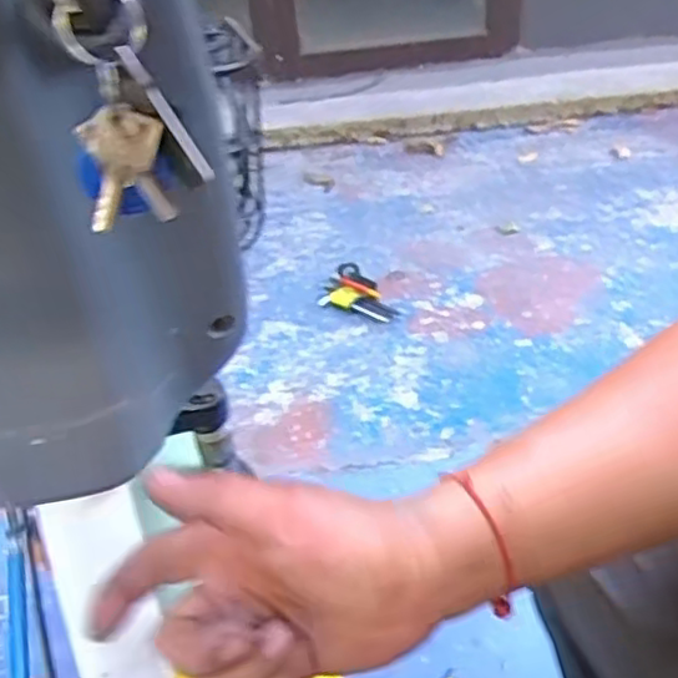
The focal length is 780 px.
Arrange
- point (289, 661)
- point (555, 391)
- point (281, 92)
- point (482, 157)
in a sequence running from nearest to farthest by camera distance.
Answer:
point (289, 661), point (555, 391), point (482, 157), point (281, 92)

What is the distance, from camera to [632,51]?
2.47 m

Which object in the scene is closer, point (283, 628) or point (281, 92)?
point (283, 628)

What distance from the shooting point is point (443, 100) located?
2331 millimetres

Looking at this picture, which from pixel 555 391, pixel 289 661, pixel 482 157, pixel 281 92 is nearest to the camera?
pixel 289 661

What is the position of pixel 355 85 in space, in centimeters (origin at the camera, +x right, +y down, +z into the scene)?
(5.1, -75.5, 233.8)

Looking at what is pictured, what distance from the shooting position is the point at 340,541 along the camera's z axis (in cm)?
33.9

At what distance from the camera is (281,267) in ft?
5.36

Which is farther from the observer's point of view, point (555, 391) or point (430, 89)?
point (430, 89)

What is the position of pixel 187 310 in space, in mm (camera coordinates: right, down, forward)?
(-81, -15, 422)

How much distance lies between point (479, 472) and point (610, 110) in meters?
2.05

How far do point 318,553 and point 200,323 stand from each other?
155 millimetres

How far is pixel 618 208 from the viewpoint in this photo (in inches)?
68.16

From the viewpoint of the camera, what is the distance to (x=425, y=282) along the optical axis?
1.53 meters

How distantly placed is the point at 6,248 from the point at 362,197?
1.62 metres

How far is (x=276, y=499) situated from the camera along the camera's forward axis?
13.33 inches

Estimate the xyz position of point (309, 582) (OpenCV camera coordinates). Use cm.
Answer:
(-1.2, 10.4, 33.3)

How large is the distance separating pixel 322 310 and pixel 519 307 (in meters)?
0.37

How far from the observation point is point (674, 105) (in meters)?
2.17

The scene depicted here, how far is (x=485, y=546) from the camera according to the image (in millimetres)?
353

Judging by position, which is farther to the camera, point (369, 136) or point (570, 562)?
point (369, 136)

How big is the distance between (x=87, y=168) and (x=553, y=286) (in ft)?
4.29

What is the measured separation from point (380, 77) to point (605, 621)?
2065 mm
